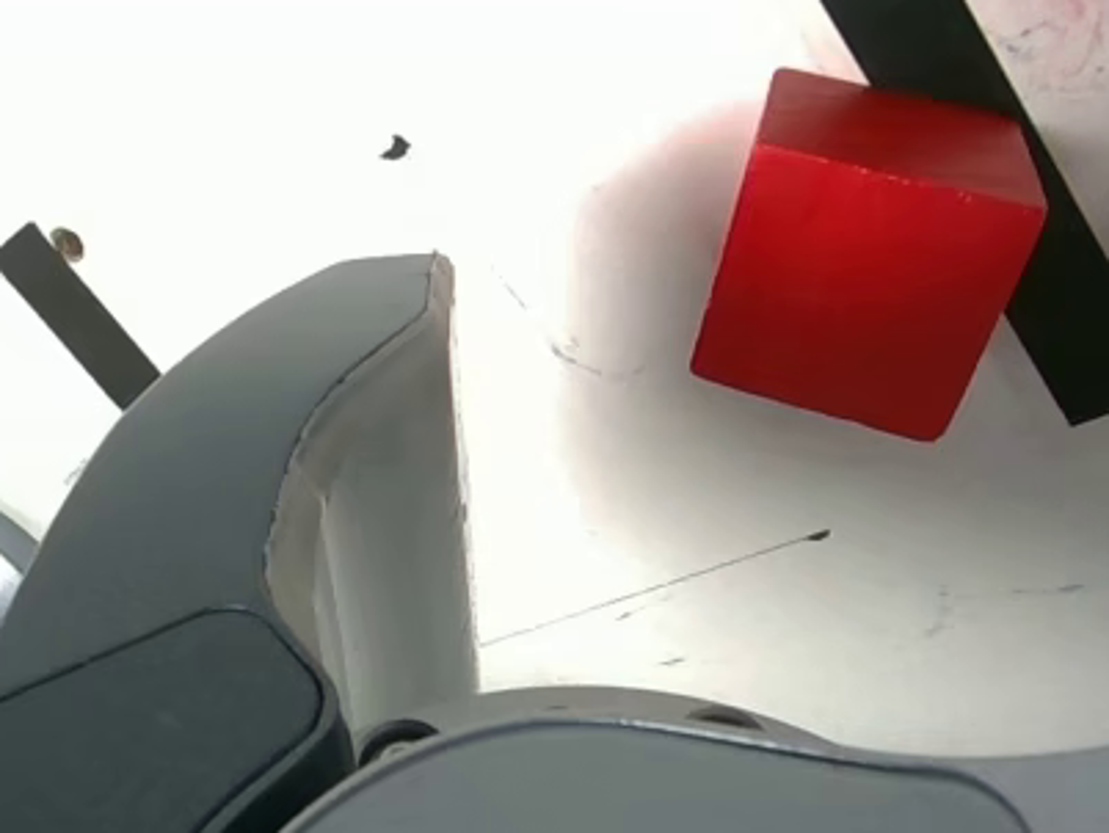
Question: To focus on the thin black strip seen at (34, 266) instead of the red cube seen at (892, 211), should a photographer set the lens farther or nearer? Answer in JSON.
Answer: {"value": "farther"}

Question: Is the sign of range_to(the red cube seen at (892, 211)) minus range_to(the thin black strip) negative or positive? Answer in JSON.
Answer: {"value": "negative"}

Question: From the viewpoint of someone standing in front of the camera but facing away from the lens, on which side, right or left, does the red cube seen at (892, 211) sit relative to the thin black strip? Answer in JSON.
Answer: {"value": "right"}

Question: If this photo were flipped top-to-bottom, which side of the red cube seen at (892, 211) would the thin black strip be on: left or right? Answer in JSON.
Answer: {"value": "left"}

